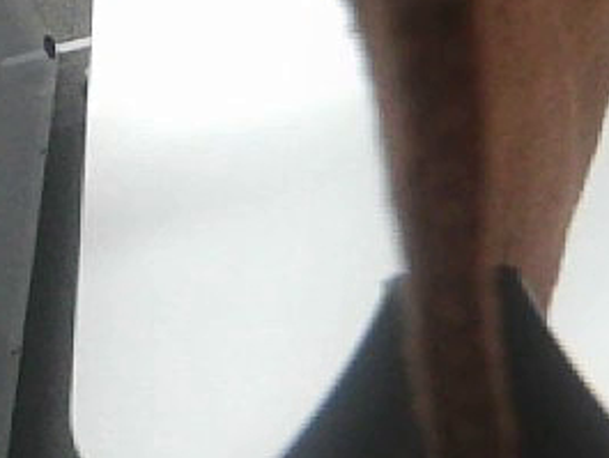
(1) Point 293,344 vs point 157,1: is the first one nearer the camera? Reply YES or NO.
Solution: YES.
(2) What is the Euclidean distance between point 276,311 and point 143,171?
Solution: Approximately 0.083 m.
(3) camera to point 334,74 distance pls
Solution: Approximately 0.434 m.
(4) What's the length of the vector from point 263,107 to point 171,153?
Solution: Approximately 0.037 m.
